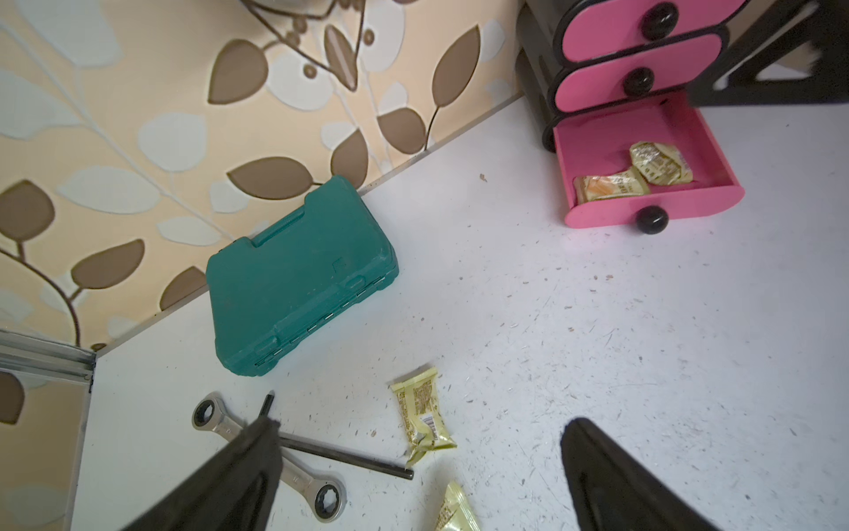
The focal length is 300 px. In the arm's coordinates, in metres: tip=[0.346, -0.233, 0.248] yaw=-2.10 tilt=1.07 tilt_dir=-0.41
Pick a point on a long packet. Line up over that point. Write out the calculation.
Long packet: at (429, 437)
Spot straight below the gripper: (476, 461)
Error right in the image: about -0.043 m
Error up in the image: about 0.019 m
Image right, in the arm's axes = (cos(yaw), sin(yaw)) = (cos(-2.10), sin(-2.10)) = (-0.505, -0.863)
Image up, in the arm's axes = (-sin(yaw), cos(yaw)) = (0.863, -0.505)
Move = error right * image right + error up * image up = -0.043 * (-0.505, -0.863) + 0.019 * (0.863, -0.505) = (0.038, 0.028) m
New position = tip + move = (0.346, -0.233) + (0.038, 0.028) = (0.384, -0.205) m
Distance to move = sqrt(0.038^2 + 0.028^2) = 0.047 m
Lined up before the move (within 0.02 m)? 0.047 >= 0.02, so no
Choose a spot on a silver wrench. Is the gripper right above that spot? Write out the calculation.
Silver wrench: at (323, 493)
Spot straight below the gripper: (476, 461)
Error right in the image: about -0.156 m
Error up in the image: about -0.025 m
Image right, in the arm's axes = (cos(yaw), sin(yaw)) = (cos(-2.10), sin(-2.10)) = (-0.505, -0.863)
Image up, in the arm's axes = (-sin(yaw), cos(yaw)) = (0.863, -0.505)
Move = error right * image right + error up * image up = -0.156 * (-0.505, -0.863) + (-0.025) * (0.863, -0.505) = (0.057, 0.147) m
New position = tip + move = (0.346, -0.233) + (0.057, 0.147) = (0.403, -0.086) m
Distance to move = sqrt(0.057^2 + 0.147^2) = 0.158 m
Lined up (within 0.02 m)? 0.158 >= 0.02, so no
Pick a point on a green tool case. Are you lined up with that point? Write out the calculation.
Green tool case: at (284, 279)
Spot straight below the gripper: (476, 461)
Error right in the image: about -0.223 m
Error up in the image: about 0.188 m
Image right, in the arm's axes = (cos(yaw), sin(yaw)) = (cos(-2.10), sin(-2.10)) = (-0.505, -0.863)
Image up, in the arm's axes = (-sin(yaw), cos(yaw)) = (0.863, -0.505)
Move = error right * image right + error up * image up = -0.223 * (-0.505, -0.863) + 0.188 * (0.863, -0.505) = (0.275, 0.098) m
New position = tip + move = (0.346, -0.233) + (0.275, 0.098) = (0.621, -0.135) m
Distance to move = sqrt(0.275^2 + 0.098^2) = 0.292 m
Lined up (within 0.02 m)? 0.292 >= 0.02, so no
